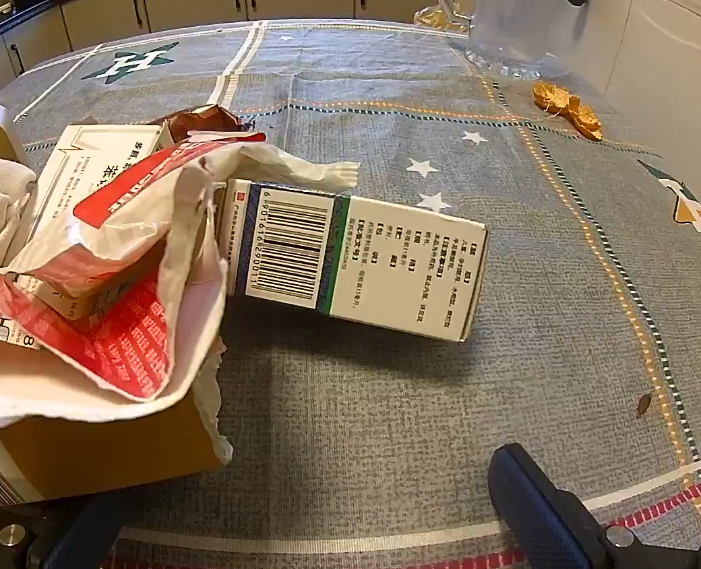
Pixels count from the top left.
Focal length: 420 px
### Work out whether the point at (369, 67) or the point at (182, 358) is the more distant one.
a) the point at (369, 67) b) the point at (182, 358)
a

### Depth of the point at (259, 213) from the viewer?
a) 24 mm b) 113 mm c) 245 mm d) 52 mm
b

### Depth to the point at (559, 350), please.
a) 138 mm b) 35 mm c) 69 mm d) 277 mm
a

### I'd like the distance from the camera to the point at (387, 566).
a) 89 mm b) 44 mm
a

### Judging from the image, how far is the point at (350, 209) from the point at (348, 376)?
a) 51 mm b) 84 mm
a

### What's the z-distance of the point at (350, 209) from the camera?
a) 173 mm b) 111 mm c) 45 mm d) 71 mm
b

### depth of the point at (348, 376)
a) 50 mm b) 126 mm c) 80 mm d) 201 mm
b

